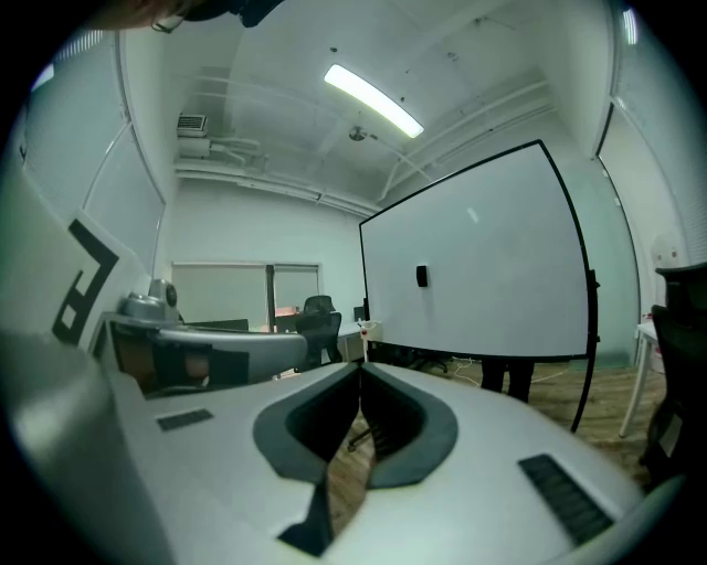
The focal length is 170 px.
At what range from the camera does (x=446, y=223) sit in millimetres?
731

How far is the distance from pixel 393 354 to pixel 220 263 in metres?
2.520

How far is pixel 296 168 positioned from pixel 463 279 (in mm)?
2926

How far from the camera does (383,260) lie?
3.451ft

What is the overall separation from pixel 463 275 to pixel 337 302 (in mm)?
2368

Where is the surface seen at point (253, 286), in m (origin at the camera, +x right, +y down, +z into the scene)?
(-1.478, 0.074, 2.163)

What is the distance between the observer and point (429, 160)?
2292 mm

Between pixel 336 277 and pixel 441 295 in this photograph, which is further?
pixel 336 277

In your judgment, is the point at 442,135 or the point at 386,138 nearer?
the point at 442,135

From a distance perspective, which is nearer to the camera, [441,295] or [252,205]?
[441,295]

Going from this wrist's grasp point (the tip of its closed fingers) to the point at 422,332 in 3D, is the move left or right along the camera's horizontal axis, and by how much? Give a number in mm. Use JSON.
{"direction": "right", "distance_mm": 357}

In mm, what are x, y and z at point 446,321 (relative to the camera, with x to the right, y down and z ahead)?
(434, 196, 739)

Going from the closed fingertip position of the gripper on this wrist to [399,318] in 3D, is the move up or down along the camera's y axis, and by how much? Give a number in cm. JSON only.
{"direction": "down", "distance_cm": 16.7}

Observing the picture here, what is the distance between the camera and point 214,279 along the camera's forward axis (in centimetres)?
185.6

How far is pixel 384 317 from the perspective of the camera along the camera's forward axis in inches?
41.18

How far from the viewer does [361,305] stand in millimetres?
3136

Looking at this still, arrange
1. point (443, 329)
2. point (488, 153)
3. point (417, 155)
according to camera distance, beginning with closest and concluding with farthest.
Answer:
1. point (443, 329)
2. point (488, 153)
3. point (417, 155)

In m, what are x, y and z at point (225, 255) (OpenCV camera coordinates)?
(-1.795, -0.354, 1.932)

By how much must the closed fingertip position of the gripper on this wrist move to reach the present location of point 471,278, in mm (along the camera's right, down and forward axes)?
(510, -64, 547)

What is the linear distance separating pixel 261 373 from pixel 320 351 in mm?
1759

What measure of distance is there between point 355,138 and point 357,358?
10.247 feet

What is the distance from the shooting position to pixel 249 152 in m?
1.613

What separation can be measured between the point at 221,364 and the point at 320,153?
306.1 cm

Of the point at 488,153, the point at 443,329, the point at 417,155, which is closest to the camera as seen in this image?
the point at 443,329

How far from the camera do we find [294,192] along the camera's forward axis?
86.28 inches

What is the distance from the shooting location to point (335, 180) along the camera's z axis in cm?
278.3

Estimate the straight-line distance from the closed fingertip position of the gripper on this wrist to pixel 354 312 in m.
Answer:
2.896
